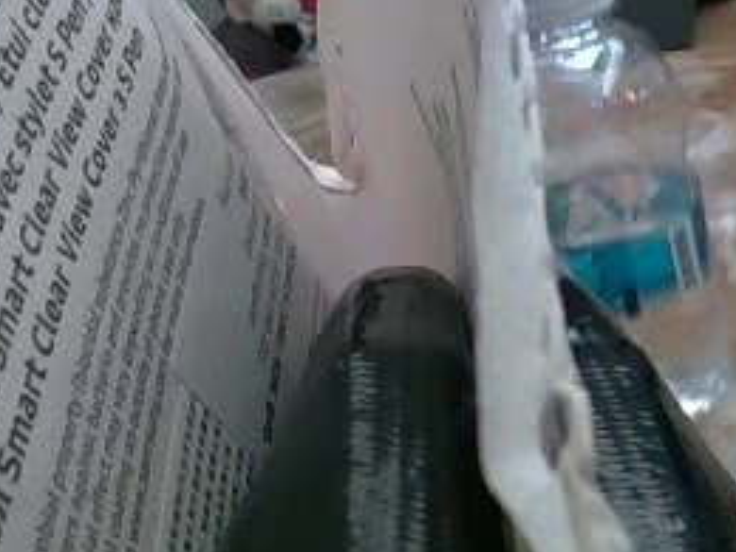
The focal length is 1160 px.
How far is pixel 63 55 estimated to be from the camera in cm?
8.4

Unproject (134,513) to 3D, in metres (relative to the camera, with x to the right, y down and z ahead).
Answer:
(-0.016, 0.016, 0.079)

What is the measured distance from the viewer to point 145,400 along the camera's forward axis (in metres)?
0.084

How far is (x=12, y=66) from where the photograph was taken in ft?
0.254

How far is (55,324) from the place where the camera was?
76 mm

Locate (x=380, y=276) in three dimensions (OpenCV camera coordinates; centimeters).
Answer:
(0.1, 0.0, 8.0)

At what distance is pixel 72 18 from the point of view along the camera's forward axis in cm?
8.6

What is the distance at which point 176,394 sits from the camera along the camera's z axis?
0.292 feet

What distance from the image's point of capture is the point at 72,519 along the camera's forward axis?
7.3 centimetres

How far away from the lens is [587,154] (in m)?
0.299

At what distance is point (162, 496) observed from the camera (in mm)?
83
